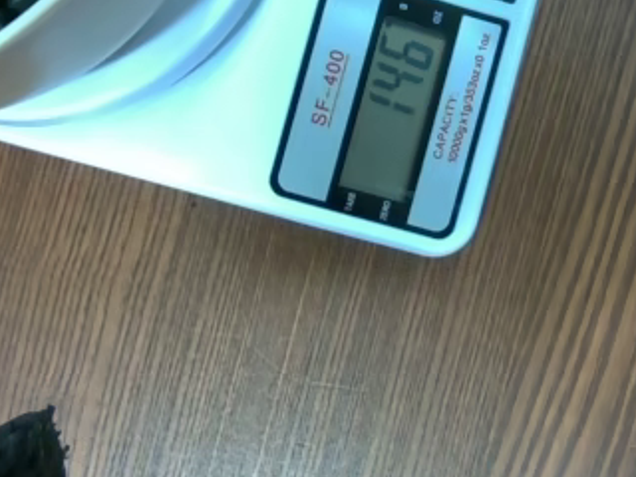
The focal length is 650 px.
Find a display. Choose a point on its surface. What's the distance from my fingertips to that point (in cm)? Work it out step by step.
Where the fingertips would meet: at (371, 453), depth ≈ 9.5 cm
Display: at (396, 104), depth ≈ 18.8 cm
Forward = object depth - fingertip depth = 18.8 - 9.5 = 9.3 cm
Right of the fingertips ≈ 0.6 cm
Down from the fingertips ≈ -6.9 cm
Distance = sqrt(forward^2 + right^2 + down^2) = sqrt(9.3^2 + 0.6^2 + (-6.9)^2) = 11.6 cm
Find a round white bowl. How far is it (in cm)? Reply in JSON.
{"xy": [60, 40], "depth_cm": 11.5}
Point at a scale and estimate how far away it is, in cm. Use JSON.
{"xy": [303, 100], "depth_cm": 18.6}
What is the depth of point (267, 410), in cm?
20.7
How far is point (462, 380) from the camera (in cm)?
20.6
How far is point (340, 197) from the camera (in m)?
0.19
